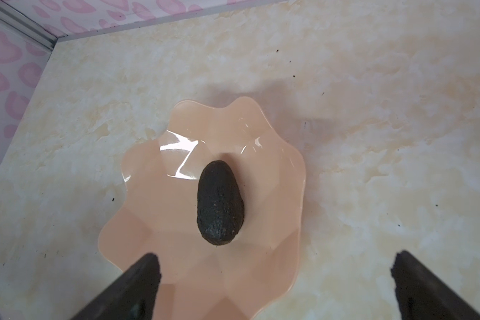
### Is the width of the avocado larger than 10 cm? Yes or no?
no

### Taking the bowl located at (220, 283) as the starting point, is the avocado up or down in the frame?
up

